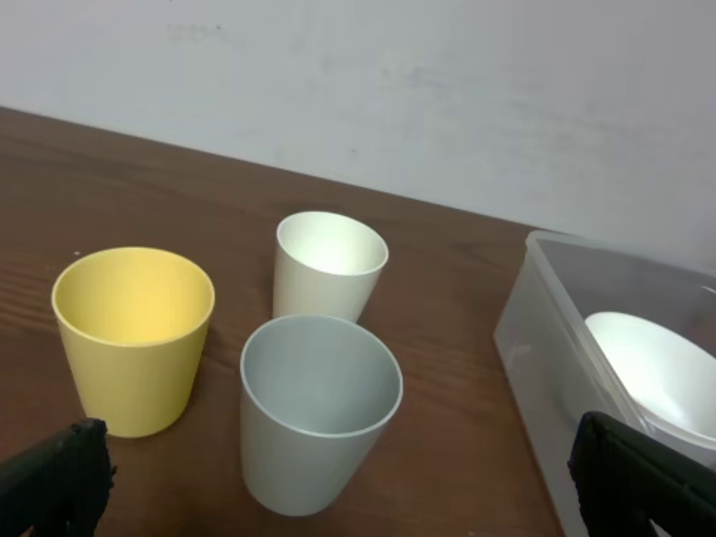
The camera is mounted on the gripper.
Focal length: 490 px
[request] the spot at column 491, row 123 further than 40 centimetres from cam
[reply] Yes
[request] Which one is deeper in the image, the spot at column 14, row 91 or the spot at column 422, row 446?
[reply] The spot at column 14, row 91
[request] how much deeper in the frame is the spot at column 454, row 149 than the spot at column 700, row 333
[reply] Around 17.3 centimetres
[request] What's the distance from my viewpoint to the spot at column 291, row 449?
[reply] Around 20.3 centimetres
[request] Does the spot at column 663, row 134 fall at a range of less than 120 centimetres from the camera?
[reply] Yes
